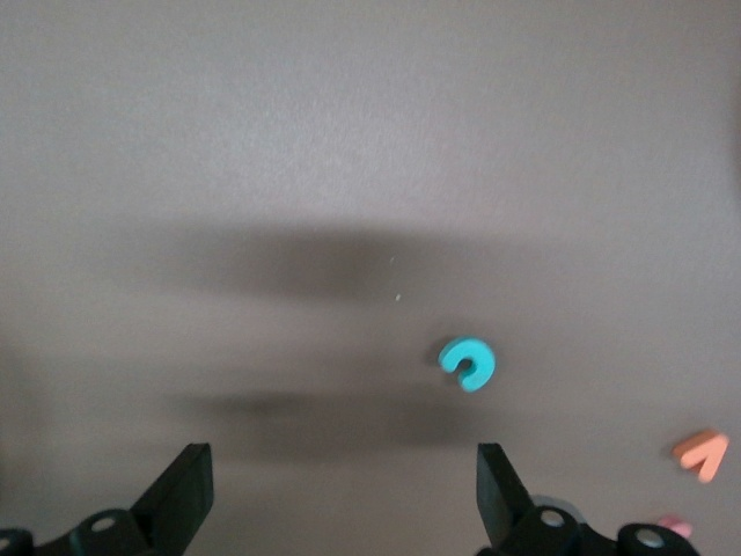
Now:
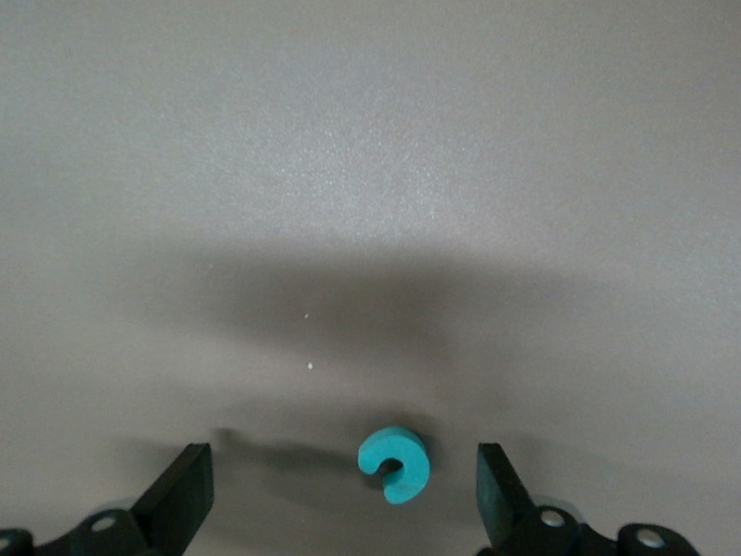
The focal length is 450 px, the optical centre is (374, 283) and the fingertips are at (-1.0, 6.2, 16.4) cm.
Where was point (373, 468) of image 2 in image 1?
[453, 368]
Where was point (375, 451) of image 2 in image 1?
[453, 355]
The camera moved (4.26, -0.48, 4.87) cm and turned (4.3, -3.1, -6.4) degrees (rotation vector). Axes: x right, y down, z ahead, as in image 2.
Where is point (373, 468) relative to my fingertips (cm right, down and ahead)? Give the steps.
Same point in image 1: (453, 368)
Lens distortion: small
Corrected for the turn = (453, 368) rotated by (-4.3, 3.1, 6.4) degrees = (468, 415)
Parallax in x = 468 - 373 = 95 px
Pixels from centre = 468 - 374 = 94 px
Depth = (focal length × move right - pixels from centre × move ahead) / parallax = (450 × 4.26 - 94 × 4.87) / 95 = (1917 - 457.78) / 95 = 1459.22 / 95 = 15.4 cm
Right of the camera = (x - centre x) × depth / focal length = (373 - 374) × 15.4 / 450 = 0.0 cm
Down from the camera = (y - centre y) × depth / focal length = (468 - 283) × 15.4 / 450 = 6.3 cm
Offset = (right, down, depth) - fingertips = (0.0, 6.3, 15.4) - (-1.0, 6.2, 16.4) = (1.0, 0.1, -1.0) cm
Between the fingers? yes
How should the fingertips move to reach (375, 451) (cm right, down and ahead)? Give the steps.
Same point in image 1: (453, 355)
Lens distortion: small
Corrected for the turn = (453, 355) rotated by (-4.3, 3.1, 6.4) degrees = (469, 401)
Parallax in x = 469 - 375 = 94 px
Pixels from centre = 469 - 374 = 95 px
Depth = (focal length × move right - pixels from centre × move ahead) / parallax = (450 × 4.26 - 95 × 4.87) / 94 = (1917 - 462.65) / 94 = 1454.35 / 94 = 15.5 cm
Right of the camera = (x - centre x) × depth / focal length = (375 - 374) × 15.5 / 450 = 0.0 cm
Down from the camera = (y - centre y) × depth / focal length = (451 - 283) × 15.5 / 450 = 5.8 cm
Offset = (right, down, depth) - fingertips = (0.0, 5.8, 15.5) - (-1.0, 6.2, 16.4) = (1.0, -0.4, -0.9) cm
Between the fingers? yes
